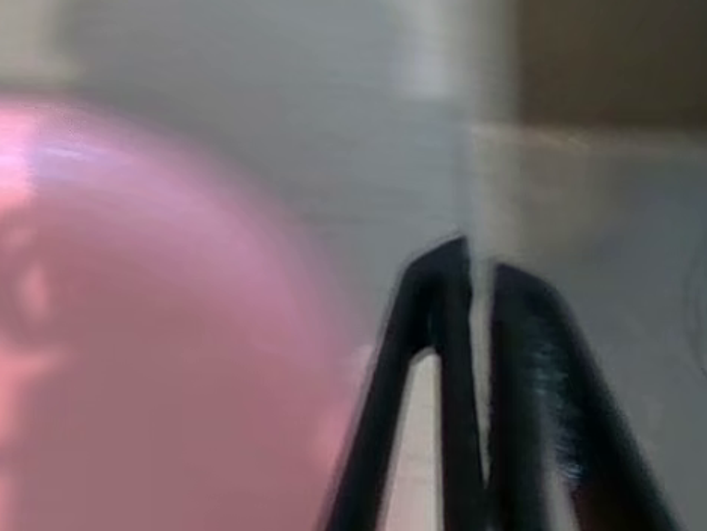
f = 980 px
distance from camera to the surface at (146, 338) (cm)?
The surface at (146, 338) lies at roughly 26.8 cm from the camera.
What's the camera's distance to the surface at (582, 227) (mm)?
The depth of the surface at (582, 227) is 520 mm.
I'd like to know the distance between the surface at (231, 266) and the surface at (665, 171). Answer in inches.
The real-world distance between the surface at (231, 266) and the surface at (665, 171) is approximately 13.1 in.
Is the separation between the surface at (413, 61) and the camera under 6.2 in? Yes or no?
no
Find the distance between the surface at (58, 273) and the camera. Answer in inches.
Looking through the camera, the surface at (58, 273) is about 10.5 in away.
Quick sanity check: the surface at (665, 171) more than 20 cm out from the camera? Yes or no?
yes
